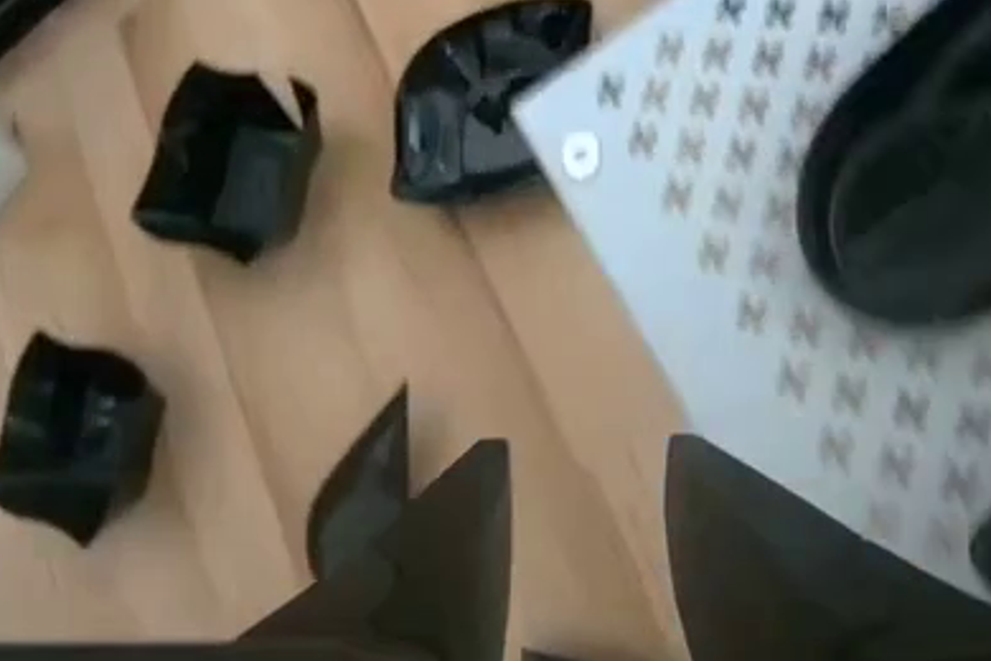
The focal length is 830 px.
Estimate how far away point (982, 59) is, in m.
0.144
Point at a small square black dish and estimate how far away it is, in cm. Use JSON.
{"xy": [235, 151], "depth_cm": 39.3}
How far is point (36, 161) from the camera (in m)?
0.476
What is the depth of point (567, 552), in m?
0.314
